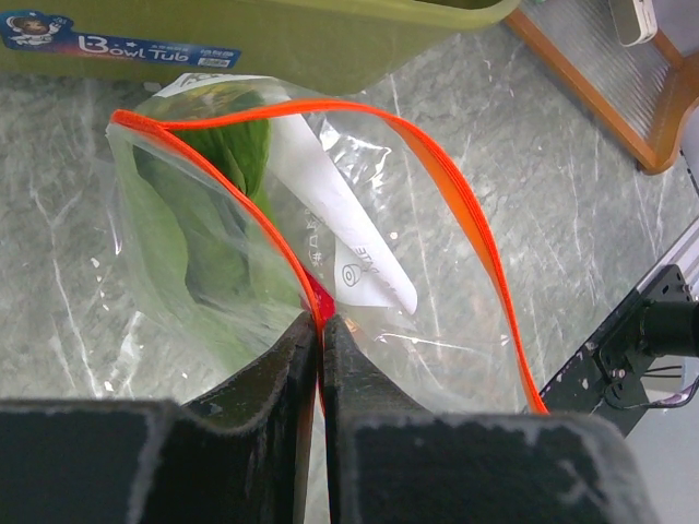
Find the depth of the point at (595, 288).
54.6 centimetres.
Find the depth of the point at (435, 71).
46.4 centimetres.
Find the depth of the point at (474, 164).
47.6 centimetres.
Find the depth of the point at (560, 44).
55.4 centimetres.
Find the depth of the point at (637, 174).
60.6 centimetres.
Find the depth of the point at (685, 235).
64.5 centimetres.
